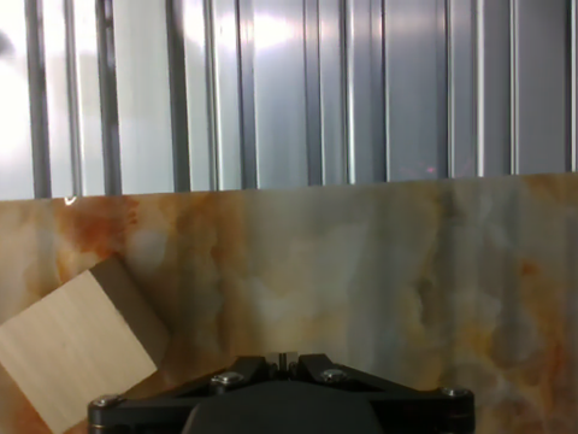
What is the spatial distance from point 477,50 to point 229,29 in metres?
0.15

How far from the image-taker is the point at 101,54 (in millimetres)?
317

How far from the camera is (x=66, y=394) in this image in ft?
0.87

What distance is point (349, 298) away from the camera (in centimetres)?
33.2

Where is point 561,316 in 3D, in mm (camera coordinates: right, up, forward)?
(171, -62, 342)

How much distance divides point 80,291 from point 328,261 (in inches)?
5.56

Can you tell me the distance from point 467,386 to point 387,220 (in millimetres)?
117

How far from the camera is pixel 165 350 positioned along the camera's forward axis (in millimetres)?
301

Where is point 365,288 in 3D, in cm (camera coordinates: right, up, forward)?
(4.7, -4.4, 33.2)

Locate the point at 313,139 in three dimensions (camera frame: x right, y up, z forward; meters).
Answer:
(0.015, 0.047, 0.328)

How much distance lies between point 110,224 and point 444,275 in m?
0.20

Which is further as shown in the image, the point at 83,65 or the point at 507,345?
the point at 507,345

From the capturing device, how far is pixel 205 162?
1.066 ft

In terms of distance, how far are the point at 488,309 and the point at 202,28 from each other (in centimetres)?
24.3

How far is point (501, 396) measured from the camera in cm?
34.4

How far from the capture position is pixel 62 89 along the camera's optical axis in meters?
0.32

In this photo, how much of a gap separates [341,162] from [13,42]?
20.2 centimetres

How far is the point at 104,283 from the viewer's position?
0.27 metres

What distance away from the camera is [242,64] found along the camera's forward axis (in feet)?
1.06

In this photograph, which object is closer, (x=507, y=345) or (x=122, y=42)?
(x=122, y=42)
